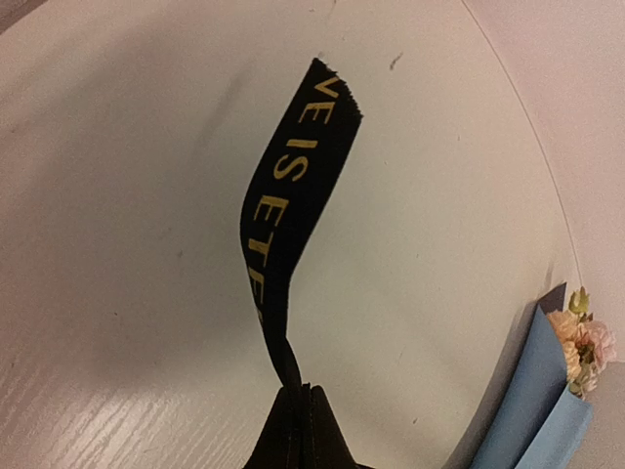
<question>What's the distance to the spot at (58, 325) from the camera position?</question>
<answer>about 10.6 cm</answer>
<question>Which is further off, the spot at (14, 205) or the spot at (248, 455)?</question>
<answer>the spot at (248, 455)</answer>
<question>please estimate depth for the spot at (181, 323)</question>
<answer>about 13.3 cm</answer>
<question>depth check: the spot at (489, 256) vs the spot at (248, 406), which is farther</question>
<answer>the spot at (489, 256)</answer>
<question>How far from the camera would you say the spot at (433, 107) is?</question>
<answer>about 22.9 cm</answer>
